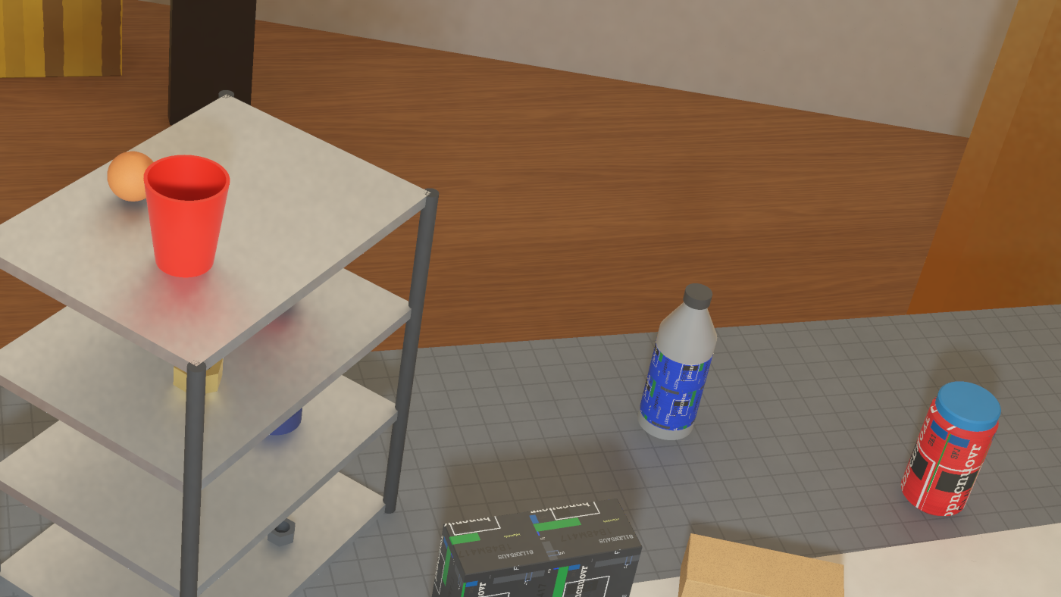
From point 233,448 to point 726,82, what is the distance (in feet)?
9.57

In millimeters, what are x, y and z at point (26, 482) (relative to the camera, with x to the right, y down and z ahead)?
(-455, 167, 1545)

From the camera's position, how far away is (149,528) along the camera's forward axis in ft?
5.00

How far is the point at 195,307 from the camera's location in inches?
53.82

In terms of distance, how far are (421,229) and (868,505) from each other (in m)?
0.65

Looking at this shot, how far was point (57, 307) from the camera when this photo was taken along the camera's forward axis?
3211 millimetres

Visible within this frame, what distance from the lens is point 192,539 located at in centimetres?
141.6

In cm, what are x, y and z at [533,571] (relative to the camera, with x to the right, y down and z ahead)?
(0.2, 23.6, 147.7)

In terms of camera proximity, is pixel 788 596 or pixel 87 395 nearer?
pixel 87 395

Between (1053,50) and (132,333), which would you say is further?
(1053,50)

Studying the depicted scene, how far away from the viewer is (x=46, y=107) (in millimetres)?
3735

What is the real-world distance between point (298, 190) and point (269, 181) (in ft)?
0.09

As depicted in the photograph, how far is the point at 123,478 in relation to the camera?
1567mm

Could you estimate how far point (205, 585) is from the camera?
4.879 feet

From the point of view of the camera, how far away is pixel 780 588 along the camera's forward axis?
1705 millimetres

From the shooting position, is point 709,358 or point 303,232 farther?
point 709,358

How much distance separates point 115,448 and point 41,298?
189.8cm
